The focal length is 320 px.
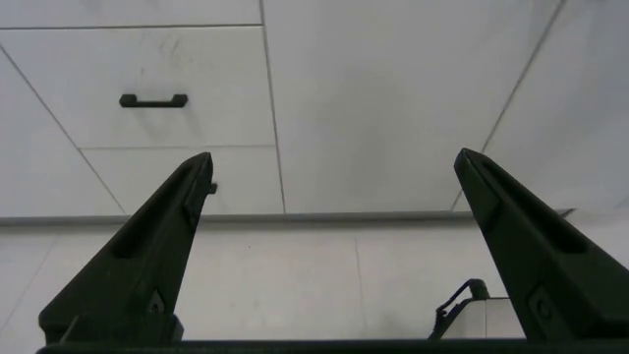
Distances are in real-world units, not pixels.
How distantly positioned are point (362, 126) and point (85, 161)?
1.731 ft

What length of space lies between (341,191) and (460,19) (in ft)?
1.23

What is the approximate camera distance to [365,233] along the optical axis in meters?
0.81

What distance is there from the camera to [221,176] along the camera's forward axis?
2.099 ft

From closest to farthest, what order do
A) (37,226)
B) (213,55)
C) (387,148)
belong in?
(213,55), (387,148), (37,226)

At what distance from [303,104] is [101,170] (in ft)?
1.40

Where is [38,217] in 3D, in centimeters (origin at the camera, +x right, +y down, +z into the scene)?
(-68.7, 8.5, 79.9)

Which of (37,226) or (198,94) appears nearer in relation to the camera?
(198,94)

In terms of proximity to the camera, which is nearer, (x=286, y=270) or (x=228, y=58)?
(x=228, y=58)

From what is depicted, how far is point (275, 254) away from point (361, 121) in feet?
1.30

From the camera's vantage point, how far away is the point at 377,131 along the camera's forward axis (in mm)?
562

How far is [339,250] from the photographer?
2.567ft

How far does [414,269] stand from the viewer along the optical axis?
29.66 inches

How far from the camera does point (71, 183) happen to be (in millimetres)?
658

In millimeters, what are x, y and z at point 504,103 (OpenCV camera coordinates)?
(315, -132, 525)

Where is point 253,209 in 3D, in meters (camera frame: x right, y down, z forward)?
(-0.136, 0.059, 0.725)

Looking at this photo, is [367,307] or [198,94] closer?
[198,94]

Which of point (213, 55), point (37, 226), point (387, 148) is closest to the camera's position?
point (213, 55)

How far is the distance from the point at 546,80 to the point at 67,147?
2.715 feet

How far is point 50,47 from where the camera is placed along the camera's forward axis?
1.465 feet

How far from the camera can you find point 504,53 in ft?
1.51

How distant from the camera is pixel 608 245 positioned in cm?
81.5

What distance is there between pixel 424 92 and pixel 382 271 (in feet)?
1.40
